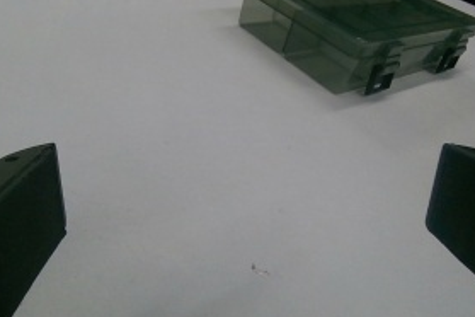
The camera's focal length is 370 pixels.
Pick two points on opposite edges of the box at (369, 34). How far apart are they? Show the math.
Physical size ~ 20.6 cm
Endpoints: (254, 34), (474, 34)
Size in pixels = 474 - 254 = 220 px
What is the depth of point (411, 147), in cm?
25.0
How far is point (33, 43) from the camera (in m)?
0.26
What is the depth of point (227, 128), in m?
0.23
